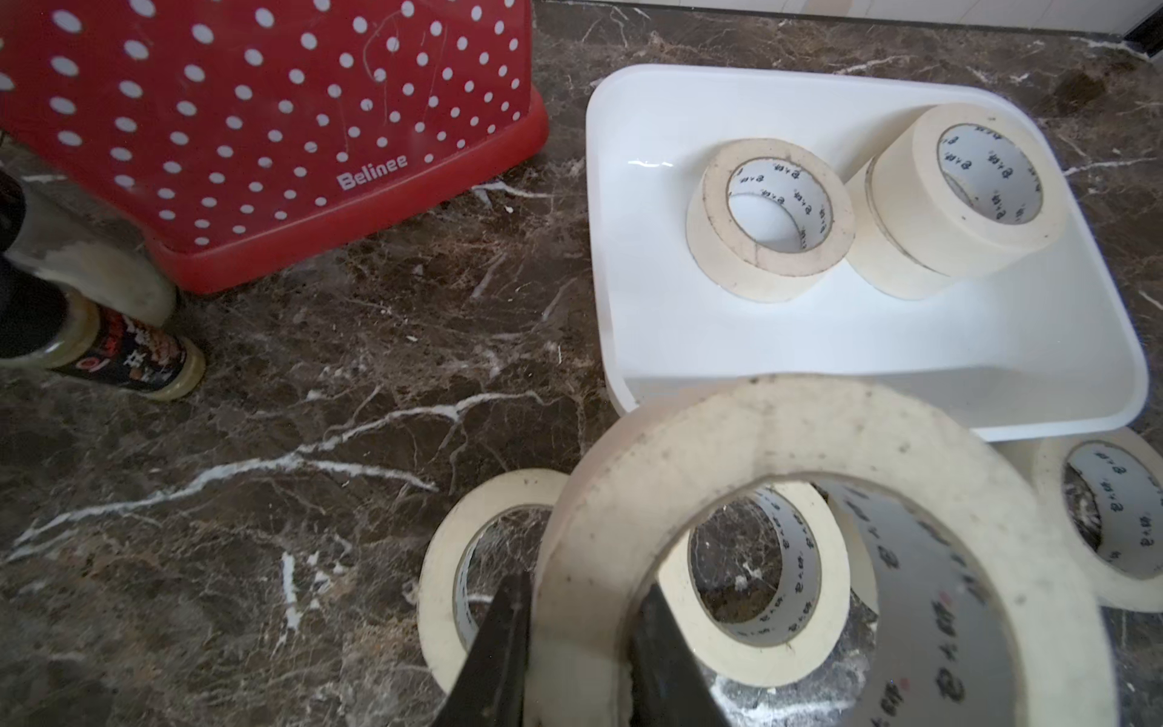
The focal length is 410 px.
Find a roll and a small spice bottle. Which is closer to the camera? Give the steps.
Roll: at (773, 170), depth: about 32.3 cm
Small spice bottle: at (167, 369), depth: about 23.8 cm
Compare the depths: 23.8 < 32.3
Closer to the camera: small spice bottle
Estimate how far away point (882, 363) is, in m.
0.32
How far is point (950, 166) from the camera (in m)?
0.33
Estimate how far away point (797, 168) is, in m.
0.32
